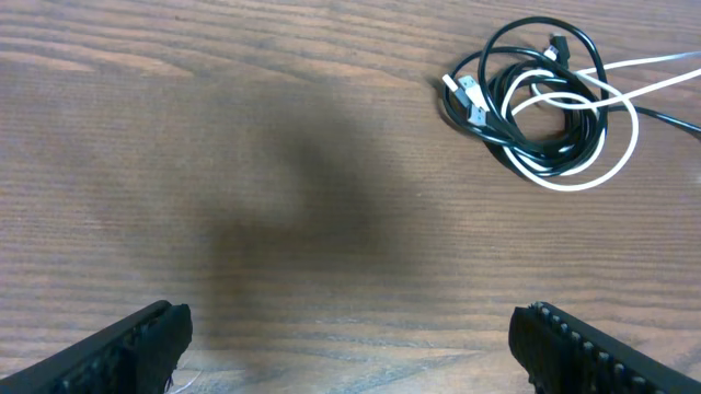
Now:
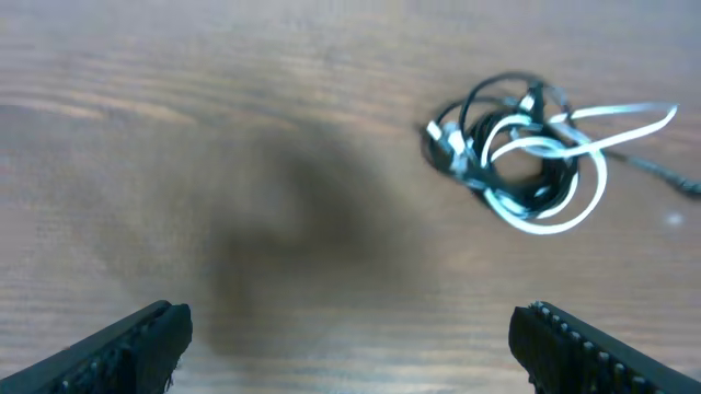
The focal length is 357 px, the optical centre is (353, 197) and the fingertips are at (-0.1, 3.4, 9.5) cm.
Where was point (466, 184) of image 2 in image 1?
[485, 138]
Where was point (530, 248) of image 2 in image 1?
[553, 207]
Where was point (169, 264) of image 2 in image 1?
[167, 224]
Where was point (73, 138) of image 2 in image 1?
[62, 93]
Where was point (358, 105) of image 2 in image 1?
[367, 57]
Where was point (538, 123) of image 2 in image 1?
[562, 75]
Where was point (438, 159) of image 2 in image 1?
[454, 113]
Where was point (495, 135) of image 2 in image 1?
[516, 88]
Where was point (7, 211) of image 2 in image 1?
out of view
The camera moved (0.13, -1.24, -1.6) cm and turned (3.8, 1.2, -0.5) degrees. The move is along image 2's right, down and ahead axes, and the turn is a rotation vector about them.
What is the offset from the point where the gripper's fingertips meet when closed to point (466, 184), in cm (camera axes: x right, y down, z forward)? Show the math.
In image 1: (485, 138)
Lens distortion: small
Without the rotation = (485, 138) rotated by (-3.8, -1.2, 0.5) degrees = (476, 164)
Parallax in y = 164 - 184 = -20 px
Pixels from centre = 164 - 197 = -33 px
Depth = (focal length × move down - pixels from centre × move ahead) / parallax = (357 × (-1.24) - (-33) × (-1.6)) / (-20) = (-442.68 - 52.8) / (-20) = -495.48 / (-20) = 24.8 cm
Right of the camera = (x - centre x) × depth / focal length = (466 - 353) × 24.8 / 357 = 7.8 cm
Down from the camera = (y - centre y) × depth / focal length = (184 - 197) × 24.8 / 357 = -0.9 cm
Offset = (right, down, depth) - fingertips = (7.8, -0.9, 24.8) - (-0.1, 3.4, 9.5) = (7.9, -4.3, 15.3) cm
Would closing now pinch that exact spot? no
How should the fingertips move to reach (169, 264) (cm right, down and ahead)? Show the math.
In image 1: (167, 224)
Lens distortion: small
Without the rotation = (167, 224) rotated by (-3.8, -1.2, 0.5) degrees = (156, 247)
Parallax in y = 247 - 264 = -17 px
Pixels from centre = 247 - 197 = 50 px
Depth = (focal length × move down - pixels from centre × move ahead) / parallax = (357 × (-1.24) - 50 × (-1.6)) / (-17) = (-442.68 - (-80)) / (-17) = -362.68 / (-17) = 21.3 cm
Right of the camera = (x - centre x) × depth / focal length = (169 - 353) × 21.3 / 357 = -11.0 cm
Down from the camera = (y - centre y) × depth / focal length = (264 - 197) × 21.3 / 357 = 4.0 cm
Offset = (right, down, depth) - fingertips = (-11.0, 4.0, 21.3) - (-0.1, 3.4, 9.5) = (-10.9, 0.6, 11.8) cm
Would closing now pinch that exact spot? no
